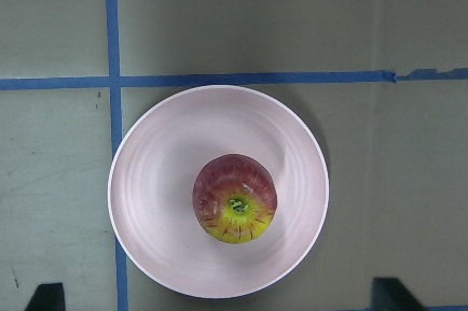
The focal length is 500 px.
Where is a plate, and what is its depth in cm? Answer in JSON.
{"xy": [202, 123], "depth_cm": 46.2}
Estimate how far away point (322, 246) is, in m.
0.488
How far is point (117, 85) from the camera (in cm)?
45.8
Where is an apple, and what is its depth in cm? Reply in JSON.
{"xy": [233, 193], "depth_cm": 40.6}
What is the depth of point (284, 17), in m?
0.451
